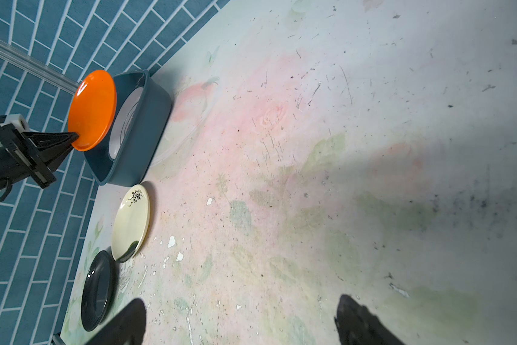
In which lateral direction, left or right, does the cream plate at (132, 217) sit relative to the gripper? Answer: left
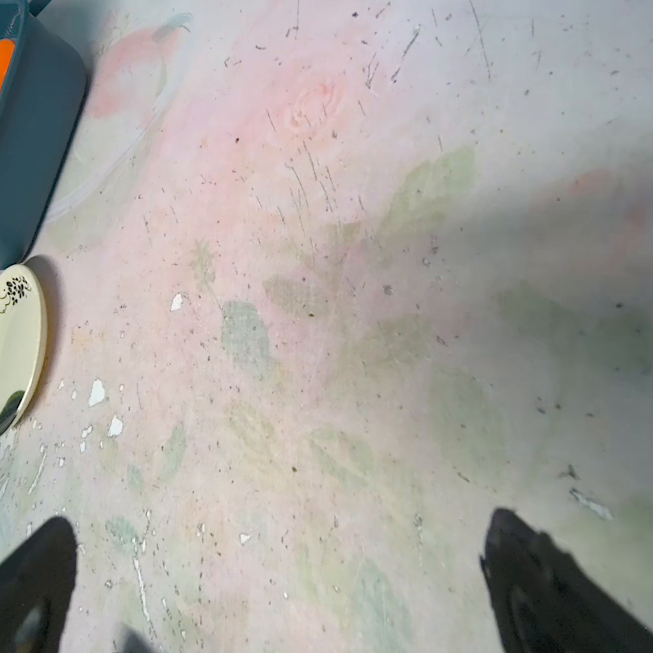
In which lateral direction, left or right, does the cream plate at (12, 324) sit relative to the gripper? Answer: left
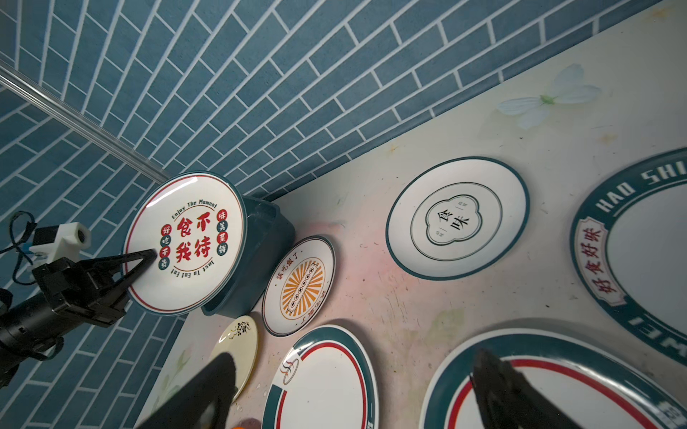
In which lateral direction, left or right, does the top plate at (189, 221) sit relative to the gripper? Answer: left
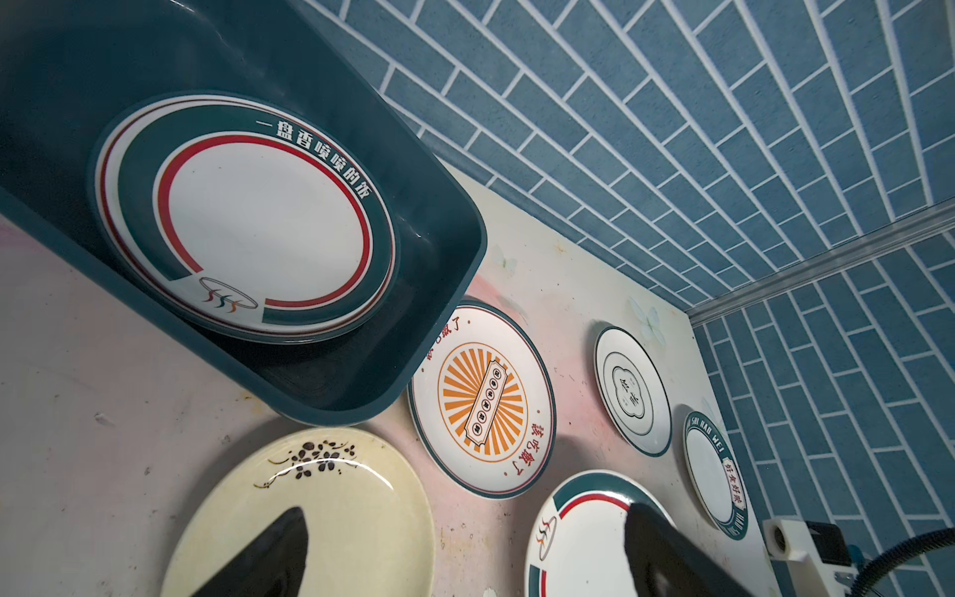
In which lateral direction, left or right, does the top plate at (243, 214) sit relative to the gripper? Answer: left
